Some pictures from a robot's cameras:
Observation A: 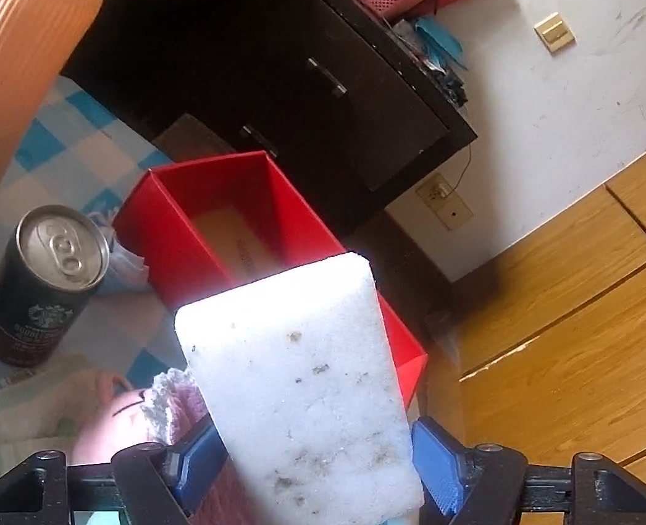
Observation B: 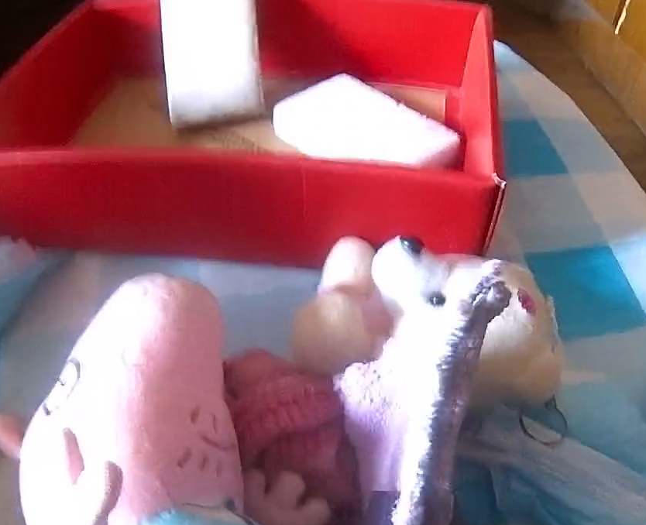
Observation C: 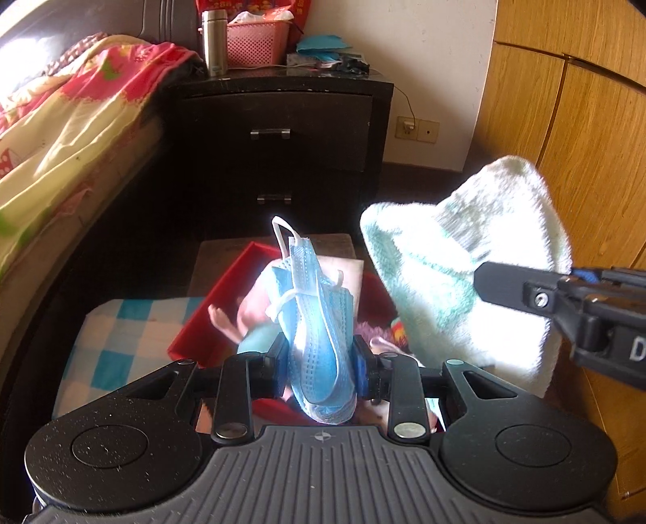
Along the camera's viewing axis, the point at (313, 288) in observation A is 12.1 centimeters out.
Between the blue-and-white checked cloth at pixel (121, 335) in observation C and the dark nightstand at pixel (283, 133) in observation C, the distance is 52.1 centimeters.
